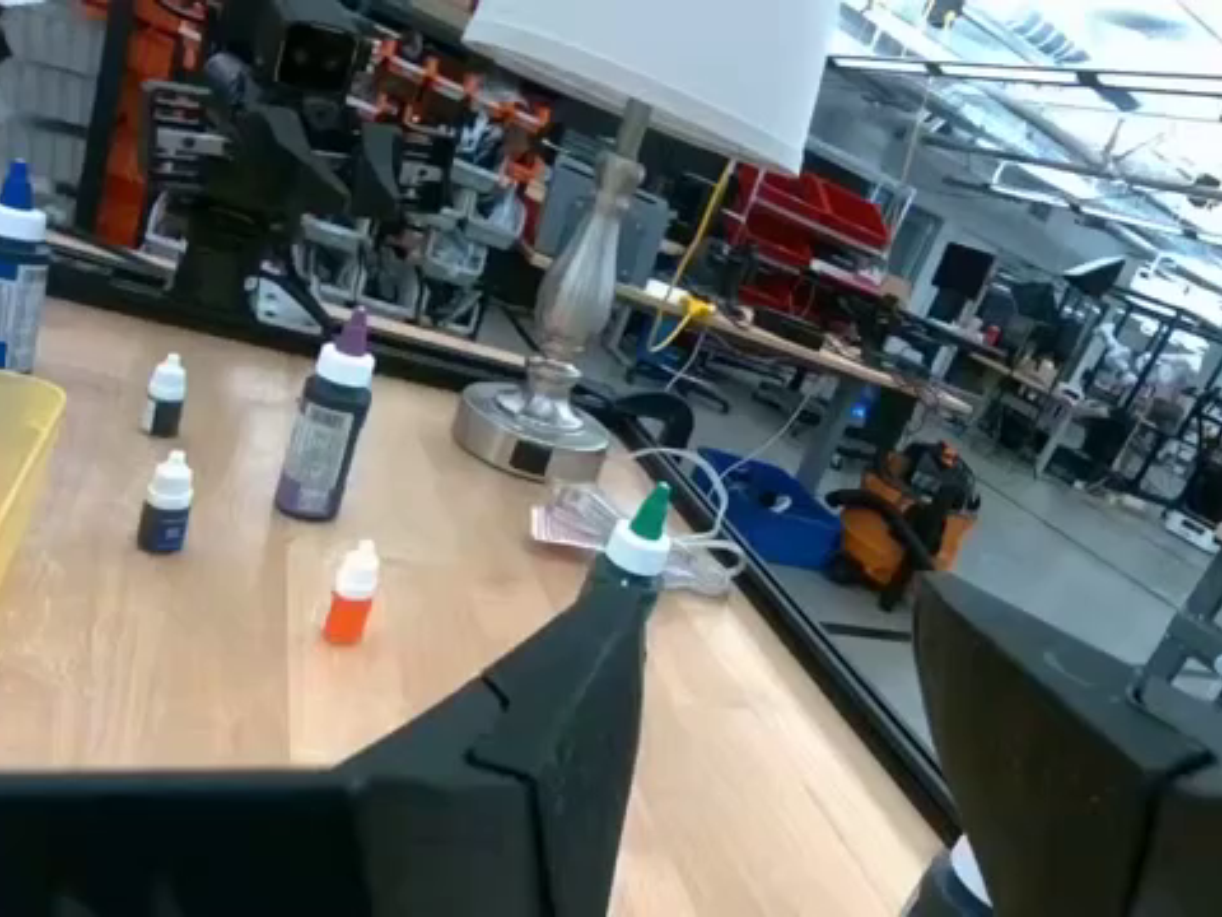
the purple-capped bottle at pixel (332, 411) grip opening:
3.2 centimetres
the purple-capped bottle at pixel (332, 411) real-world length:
12.0 centimetres
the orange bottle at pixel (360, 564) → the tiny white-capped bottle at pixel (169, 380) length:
20.2 centimetres
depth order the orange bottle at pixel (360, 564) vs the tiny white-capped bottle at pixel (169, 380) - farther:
the tiny white-capped bottle
